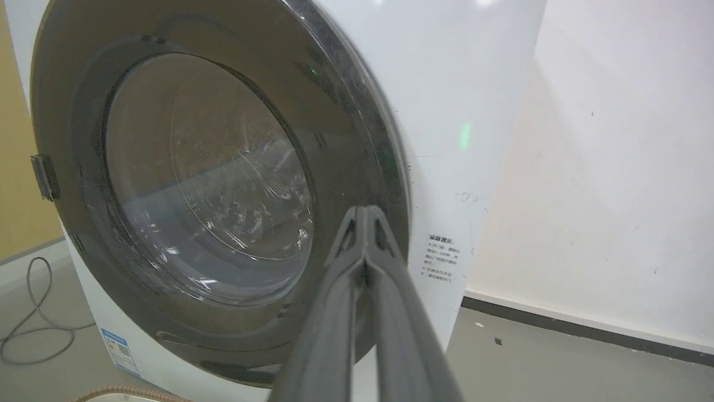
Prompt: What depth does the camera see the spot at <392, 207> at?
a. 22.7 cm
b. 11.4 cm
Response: a

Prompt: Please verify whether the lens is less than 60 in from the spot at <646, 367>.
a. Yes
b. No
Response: a

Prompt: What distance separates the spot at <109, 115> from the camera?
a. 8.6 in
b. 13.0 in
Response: b

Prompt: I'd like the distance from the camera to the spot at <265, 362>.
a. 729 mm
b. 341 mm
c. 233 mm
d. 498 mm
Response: b

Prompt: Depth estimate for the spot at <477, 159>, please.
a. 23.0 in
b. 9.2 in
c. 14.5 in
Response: b

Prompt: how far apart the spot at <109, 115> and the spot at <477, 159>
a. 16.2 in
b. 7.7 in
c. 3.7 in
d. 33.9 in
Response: a

